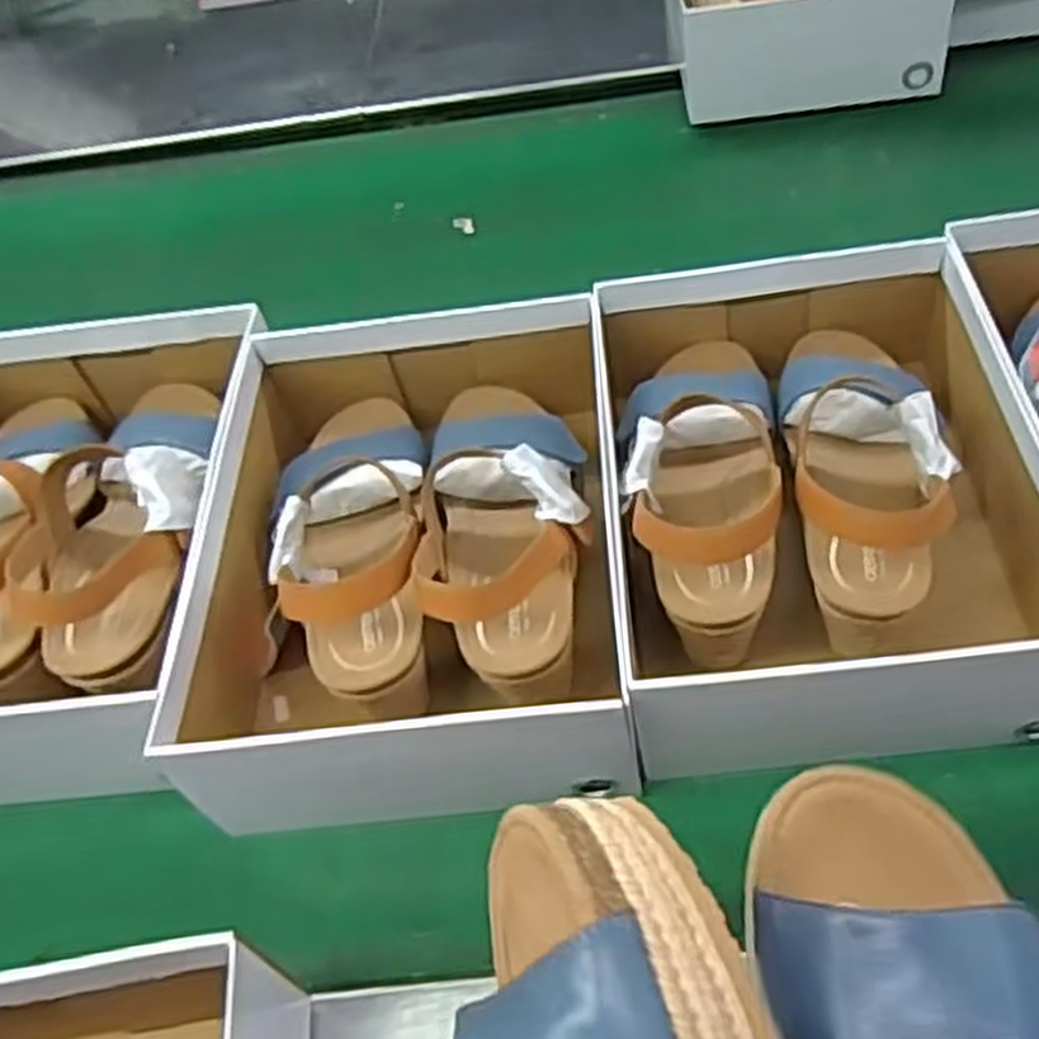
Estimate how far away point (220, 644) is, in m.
0.547
